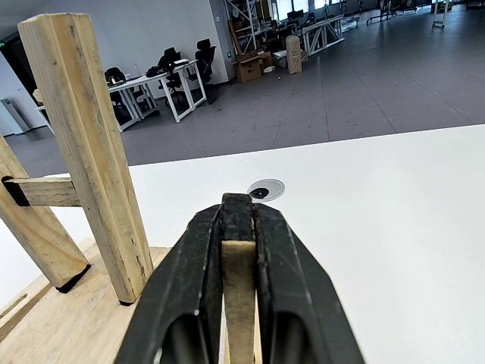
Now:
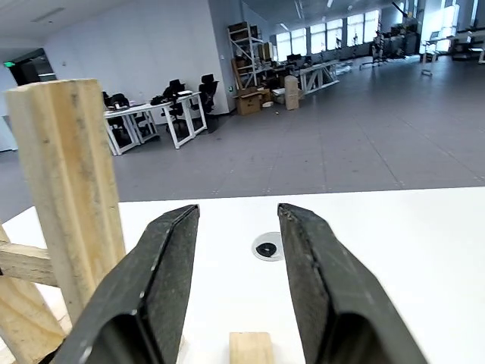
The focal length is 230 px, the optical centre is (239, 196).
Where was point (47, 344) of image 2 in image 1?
[73, 267]
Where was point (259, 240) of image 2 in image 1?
[253, 186]
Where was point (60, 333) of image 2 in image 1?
[83, 260]
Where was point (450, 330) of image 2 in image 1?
[413, 237]
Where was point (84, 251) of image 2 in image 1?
[95, 163]
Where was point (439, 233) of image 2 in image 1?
[416, 165]
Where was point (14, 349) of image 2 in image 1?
[46, 269]
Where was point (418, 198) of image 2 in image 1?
[403, 138]
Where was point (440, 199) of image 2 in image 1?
[423, 137]
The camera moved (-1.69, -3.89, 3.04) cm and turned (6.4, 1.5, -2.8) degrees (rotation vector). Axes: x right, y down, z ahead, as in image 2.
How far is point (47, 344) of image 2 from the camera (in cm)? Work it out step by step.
Same point in image 1: (73, 267)
Lens distortion: small
Without the rotation = (73, 267) rotated by (-6.4, -1.5, 2.8) degrees = (52, 289)
Disparity in y = 289 − 344 = -55 px
Pixels from centre = 289 − 196 = 93 px
Depth = (focal length × move down − pixels from centre × move ahead) / disparity = (230 × (-3.89) − 93 × 3.04) / (-55) = (-894.7 − 282.72) / (-55) = -1177.42 / (-55) = 21.4 cm
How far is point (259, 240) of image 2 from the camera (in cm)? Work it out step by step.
Same point in image 1: (253, 186)
Lens distortion: small
Without the rotation = (253, 186) rotated by (-6.4, -1.5, 2.8) degrees = (247, 212)
Disparity in y = 212 − 240 = -28 px
Pixels from centre = 212 − 196 = 16 px
Depth = (focal length × move down − pixels from centre × move ahead) / disparity = (230 × (-3.89) − 16 × 3.04) / (-28) = (-894.7 − 48.64) / (-28) = -943.34 / (-28) = 33.7 cm
